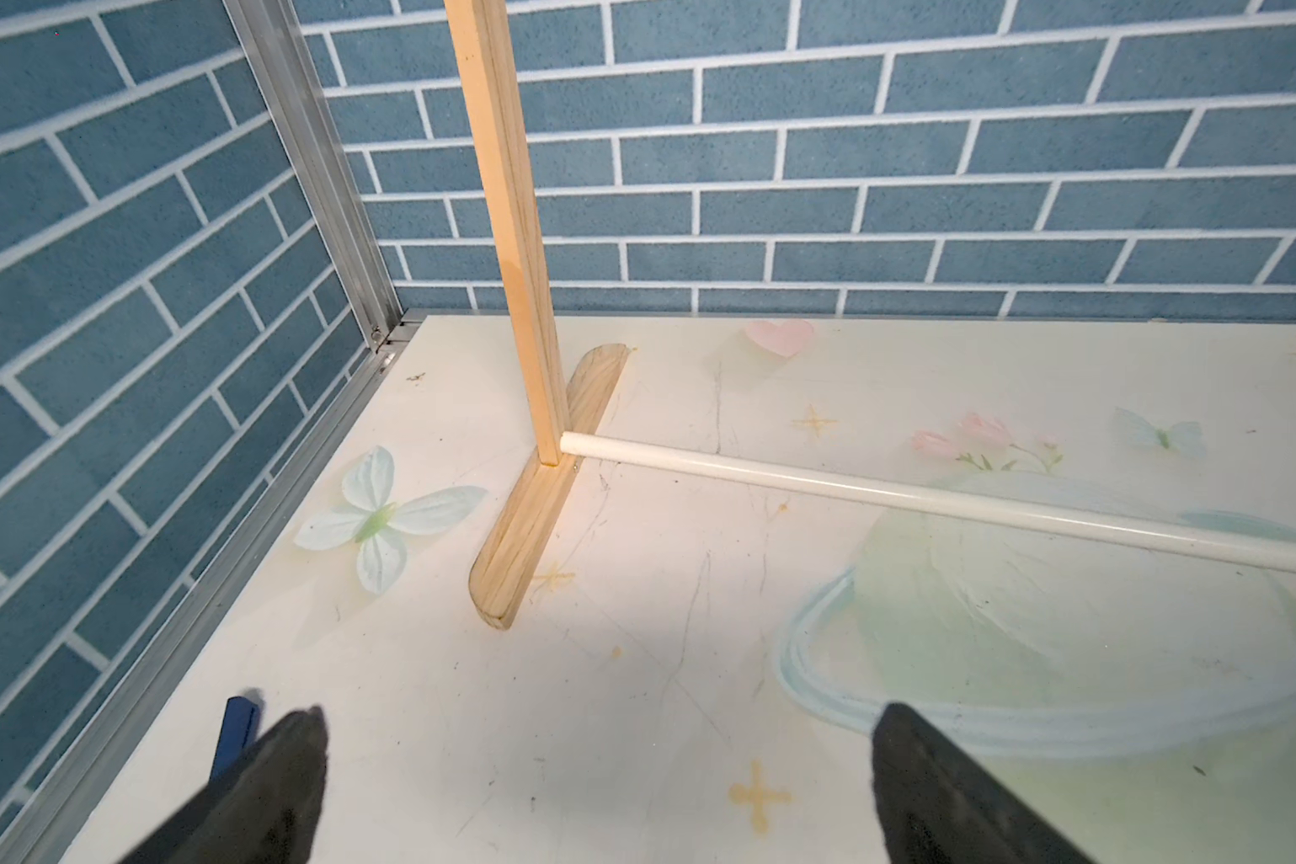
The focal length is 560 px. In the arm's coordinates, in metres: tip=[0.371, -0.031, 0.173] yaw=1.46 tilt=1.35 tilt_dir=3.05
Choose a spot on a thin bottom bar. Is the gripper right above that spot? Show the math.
Thin bottom bar: at (1251, 550)
Where the gripper would land: below the image
Error right in the image ≈ 0.311 m
Error up in the image ≈ 0.127 m
Image right, in the arm's axes = (cos(yaw), sin(yaw)) = (cos(1.46), sin(1.46)) = (0.111, 0.994)
Image up, in the arm's axes = (-sin(yaw), cos(yaw)) = (-0.994, 0.111)
Move = error right × image right + error up × image up = 0.311 × (0.111, 0.994) + 0.127 × (-0.994, 0.111) = (-0.092, 0.323) m
New position = tip + move = (0.371, -0.031) + (-0.092, 0.323) = (0.279, 0.292) m
Length of the move = √((-0.092)² + 0.323²) = 0.336 m
Lined up (within 0.02 m)? 0.336 ≥ 0.02, so no
